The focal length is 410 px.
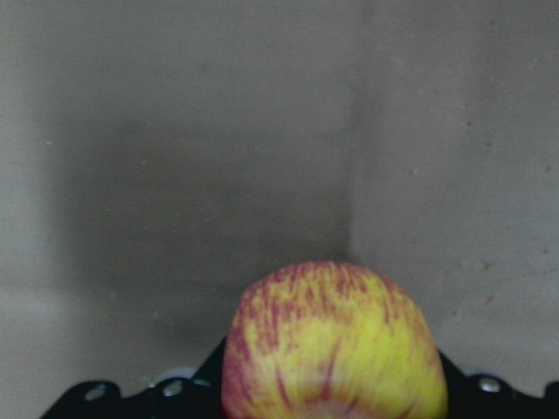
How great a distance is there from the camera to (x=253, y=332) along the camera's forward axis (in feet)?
0.36

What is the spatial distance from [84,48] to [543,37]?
0.489 feet

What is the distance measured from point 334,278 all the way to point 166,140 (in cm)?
7.6

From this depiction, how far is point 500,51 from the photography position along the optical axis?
131 mm

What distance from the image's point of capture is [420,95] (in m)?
0.14

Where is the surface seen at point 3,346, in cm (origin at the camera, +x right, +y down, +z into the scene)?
(-12.2, 5.9, 17.3)

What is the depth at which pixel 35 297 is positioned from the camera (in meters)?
0.17

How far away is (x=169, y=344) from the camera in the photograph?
6.69 inches

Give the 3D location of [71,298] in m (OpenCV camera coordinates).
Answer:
(-0.087, 0.036, 0.165)

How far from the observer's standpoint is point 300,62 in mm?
134

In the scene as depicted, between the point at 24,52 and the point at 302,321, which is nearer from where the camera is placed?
the point at 302,321

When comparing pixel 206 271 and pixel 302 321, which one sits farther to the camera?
pixel 206 271

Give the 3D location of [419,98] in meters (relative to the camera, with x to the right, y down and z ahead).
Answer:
(0.044, -0.037, 0.136)

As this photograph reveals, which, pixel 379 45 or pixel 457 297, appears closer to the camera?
pixel 379 45

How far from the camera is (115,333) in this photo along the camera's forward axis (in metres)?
0.17

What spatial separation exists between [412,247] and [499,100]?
0.191 ft

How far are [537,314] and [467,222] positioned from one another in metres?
0.05

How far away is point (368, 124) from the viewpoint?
139mm

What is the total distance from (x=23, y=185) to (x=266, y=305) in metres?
0.11

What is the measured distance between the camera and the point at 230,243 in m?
0.15

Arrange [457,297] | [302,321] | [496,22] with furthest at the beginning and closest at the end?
[457,297] → [496,22] → [302,321]

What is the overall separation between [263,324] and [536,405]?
0.07 metres

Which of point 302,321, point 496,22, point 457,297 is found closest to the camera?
point 302,321
